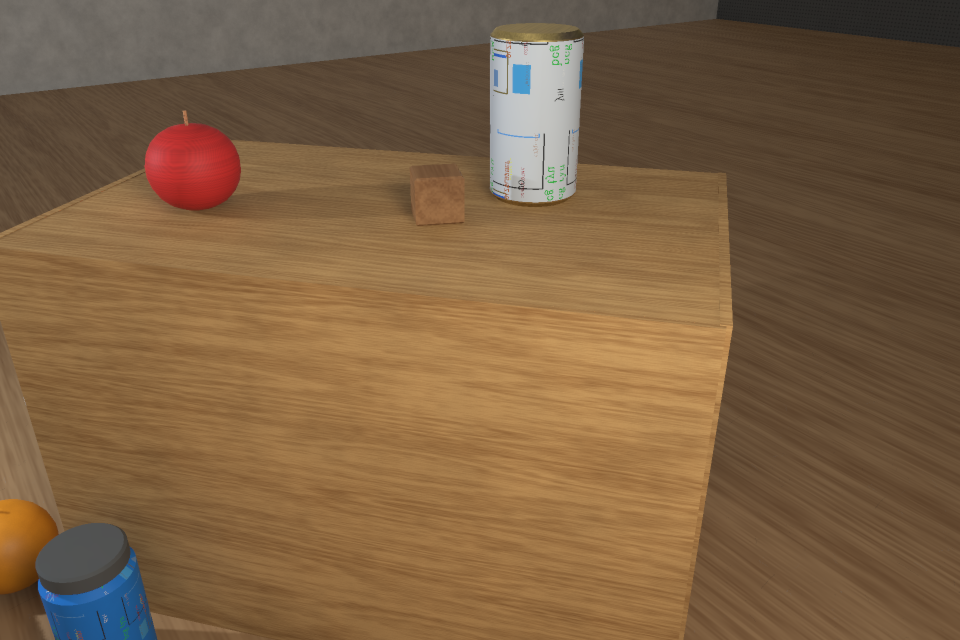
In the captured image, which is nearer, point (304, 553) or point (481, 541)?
point (481, 541)

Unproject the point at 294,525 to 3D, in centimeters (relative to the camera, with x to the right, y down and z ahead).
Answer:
(-13.1, 14.5, 56.7)

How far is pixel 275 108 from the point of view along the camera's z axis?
2346mm

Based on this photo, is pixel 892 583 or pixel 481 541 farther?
pixel 892 583

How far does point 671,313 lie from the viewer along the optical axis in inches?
17.18

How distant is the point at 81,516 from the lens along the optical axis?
2.043 feet

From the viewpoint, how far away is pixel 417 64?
3.026 metres

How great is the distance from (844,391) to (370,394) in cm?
67.8

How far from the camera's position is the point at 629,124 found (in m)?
2.161

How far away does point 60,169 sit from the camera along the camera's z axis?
178.9cm

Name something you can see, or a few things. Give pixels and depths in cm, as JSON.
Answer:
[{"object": "jar", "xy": [93, 586], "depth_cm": 54.4}, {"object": "cube", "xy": [437, 194], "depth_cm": 55.0}]

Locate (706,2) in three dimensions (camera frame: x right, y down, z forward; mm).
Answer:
(1192, -1671, 4225)

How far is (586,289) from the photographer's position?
46.4 centimetres

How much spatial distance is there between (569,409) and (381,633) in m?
0.254

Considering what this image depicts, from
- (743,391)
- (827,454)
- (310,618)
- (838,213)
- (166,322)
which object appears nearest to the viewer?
(166,322)

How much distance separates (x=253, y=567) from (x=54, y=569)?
0.433ft

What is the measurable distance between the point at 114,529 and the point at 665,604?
0.389 metres

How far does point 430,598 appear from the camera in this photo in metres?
0.564
